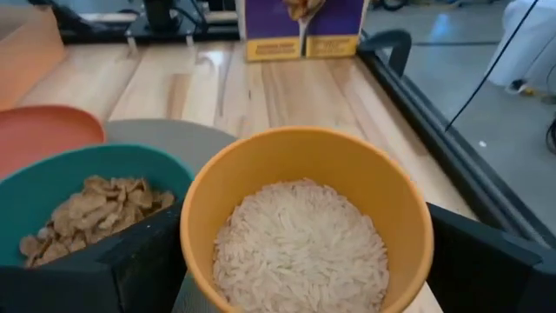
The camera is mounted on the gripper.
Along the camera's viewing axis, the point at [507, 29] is 2096mm out.
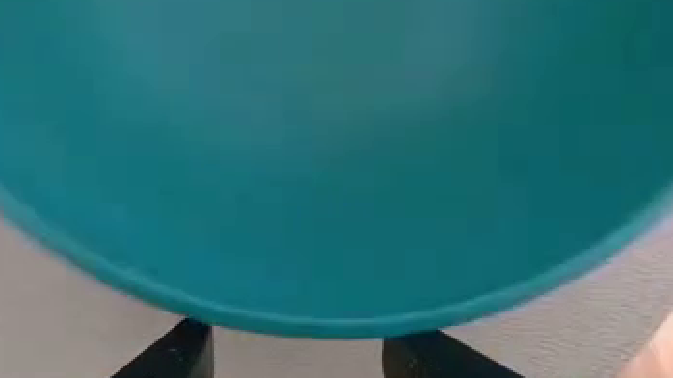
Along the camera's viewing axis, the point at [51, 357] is 150mm out.
